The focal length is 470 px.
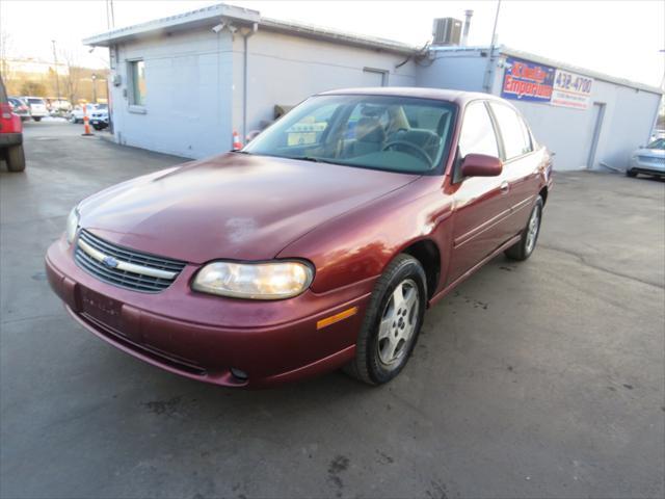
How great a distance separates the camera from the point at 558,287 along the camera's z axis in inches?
175

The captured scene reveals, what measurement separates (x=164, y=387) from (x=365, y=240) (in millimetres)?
1344

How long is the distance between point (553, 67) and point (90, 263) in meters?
16.9

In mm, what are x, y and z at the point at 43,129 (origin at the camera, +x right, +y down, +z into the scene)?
(-13845, -5742, 22625)

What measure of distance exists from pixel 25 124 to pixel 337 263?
31289 mm

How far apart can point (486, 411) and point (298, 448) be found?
1029mm

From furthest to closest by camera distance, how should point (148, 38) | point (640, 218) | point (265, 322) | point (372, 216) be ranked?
point (148, 38) > point (640, 218) > point (372, 216) > point (265, 322)

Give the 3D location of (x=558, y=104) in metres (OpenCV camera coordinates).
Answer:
(7.86, -5.04, 16.44)

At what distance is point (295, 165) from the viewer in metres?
2.99

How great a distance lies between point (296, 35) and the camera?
11.7 m

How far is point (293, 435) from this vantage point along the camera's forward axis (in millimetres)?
2229

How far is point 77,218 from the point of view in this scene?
260 centimetres

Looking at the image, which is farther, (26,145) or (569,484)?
(26,145)

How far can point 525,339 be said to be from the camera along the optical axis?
334 cm

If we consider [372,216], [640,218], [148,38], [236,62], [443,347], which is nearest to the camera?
[372,216]

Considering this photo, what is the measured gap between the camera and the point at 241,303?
1.89 meters

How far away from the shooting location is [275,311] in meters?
1.88

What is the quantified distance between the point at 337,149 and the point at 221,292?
1607 millimetres

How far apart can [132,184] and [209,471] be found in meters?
1.75

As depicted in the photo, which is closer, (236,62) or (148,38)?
(236,62)

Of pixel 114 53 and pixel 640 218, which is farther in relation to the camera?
pixel 114 53

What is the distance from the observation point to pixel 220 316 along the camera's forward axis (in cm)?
186

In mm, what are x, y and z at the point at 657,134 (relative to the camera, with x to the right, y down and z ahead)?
(19205, -6791, 27969)
